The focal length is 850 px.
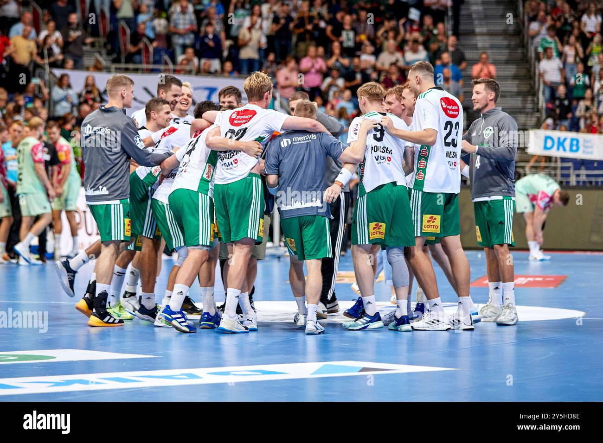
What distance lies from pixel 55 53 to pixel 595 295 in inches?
535

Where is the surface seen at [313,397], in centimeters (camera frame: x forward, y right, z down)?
(495, 7, 102)

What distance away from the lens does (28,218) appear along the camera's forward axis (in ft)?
50.5

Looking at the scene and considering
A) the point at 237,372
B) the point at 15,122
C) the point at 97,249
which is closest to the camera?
the point at 237,372

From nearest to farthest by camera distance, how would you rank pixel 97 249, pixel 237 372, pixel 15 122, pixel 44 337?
1. pixel 237 372
2. pixel 44 337
3. pixel 97 249
4. pixel 15 122

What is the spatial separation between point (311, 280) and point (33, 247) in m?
10.4

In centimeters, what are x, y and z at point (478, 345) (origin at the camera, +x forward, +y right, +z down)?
(684, 142, 100)

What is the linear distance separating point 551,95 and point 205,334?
52.4 feet

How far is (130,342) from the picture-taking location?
7.11m

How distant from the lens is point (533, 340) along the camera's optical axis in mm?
7152

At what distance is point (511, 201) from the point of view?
852cm

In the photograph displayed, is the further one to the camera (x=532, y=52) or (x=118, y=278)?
(x=532, y=52)

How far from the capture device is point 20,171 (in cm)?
1534

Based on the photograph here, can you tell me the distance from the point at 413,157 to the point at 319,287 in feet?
5.24

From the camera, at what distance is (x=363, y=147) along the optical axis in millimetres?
7523

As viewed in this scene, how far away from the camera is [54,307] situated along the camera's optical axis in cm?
943

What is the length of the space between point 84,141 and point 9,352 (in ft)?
7.99

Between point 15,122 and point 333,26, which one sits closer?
point 15,122

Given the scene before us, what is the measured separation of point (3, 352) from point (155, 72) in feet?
47.9

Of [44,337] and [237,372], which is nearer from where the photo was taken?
[237,372]

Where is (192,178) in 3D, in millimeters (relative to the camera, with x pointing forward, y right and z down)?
(7906, -1011, -401)

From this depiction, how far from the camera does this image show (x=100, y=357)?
6332 mm

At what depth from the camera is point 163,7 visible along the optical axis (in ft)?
73.4
